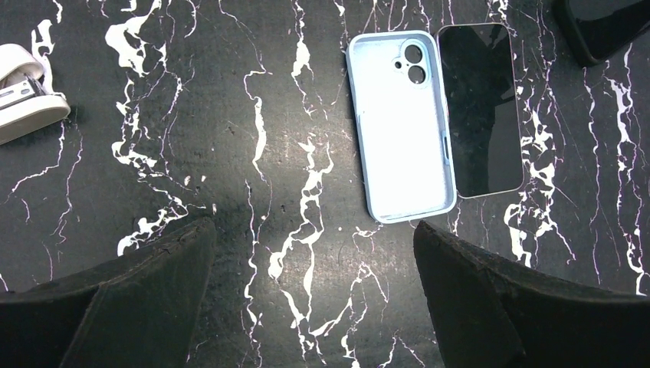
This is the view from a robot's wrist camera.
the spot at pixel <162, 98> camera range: 0.239 m
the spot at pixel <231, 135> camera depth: 0.249 m
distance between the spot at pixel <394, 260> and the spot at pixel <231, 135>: 0.165 m
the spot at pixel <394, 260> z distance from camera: 0.276 m
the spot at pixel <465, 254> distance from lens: 0.100 m
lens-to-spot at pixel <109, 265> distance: 0.092 m
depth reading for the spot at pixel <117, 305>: 0.078 m
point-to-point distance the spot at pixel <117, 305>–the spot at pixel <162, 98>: 0.197 m
